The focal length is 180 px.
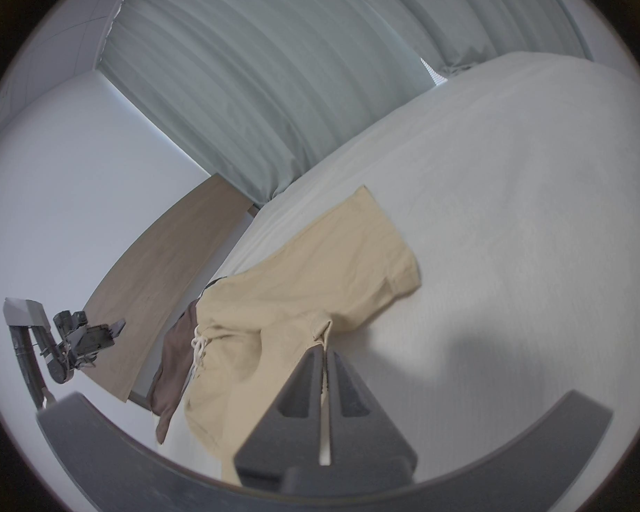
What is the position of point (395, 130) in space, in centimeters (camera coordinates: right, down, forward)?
(21.9, -36.7, 43.4)

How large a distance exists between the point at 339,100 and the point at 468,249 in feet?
3.478

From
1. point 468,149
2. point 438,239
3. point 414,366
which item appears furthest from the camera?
point 468,149

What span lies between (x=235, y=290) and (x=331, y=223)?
9.99 inches

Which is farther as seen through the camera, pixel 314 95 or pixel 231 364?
pixel 314 95

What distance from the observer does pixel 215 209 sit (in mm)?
1129

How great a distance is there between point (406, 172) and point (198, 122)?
1.446 meters

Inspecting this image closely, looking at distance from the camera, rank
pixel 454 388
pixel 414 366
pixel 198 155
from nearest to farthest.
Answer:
pixel 454 388 → pixel 414 366 → pixel 198 155

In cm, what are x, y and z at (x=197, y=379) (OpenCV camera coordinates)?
(-23.9, 23.9, 26.7)

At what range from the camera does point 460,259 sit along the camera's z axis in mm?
111

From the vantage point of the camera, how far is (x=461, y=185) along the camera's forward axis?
148mm

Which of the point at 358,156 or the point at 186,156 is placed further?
the point at 186,156

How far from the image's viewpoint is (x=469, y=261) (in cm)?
10.4

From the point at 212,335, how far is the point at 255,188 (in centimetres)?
125.8

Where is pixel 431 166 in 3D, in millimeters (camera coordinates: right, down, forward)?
(152, -121, 205)

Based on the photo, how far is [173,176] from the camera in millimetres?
1014

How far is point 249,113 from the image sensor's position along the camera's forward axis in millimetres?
889

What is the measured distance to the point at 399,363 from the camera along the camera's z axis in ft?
0.332

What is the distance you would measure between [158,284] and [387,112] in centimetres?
150.3

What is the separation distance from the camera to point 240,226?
49.59 inches

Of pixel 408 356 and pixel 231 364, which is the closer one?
pixel 408 356

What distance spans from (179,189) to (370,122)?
1.316 meters

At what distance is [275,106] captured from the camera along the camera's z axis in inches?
34.66
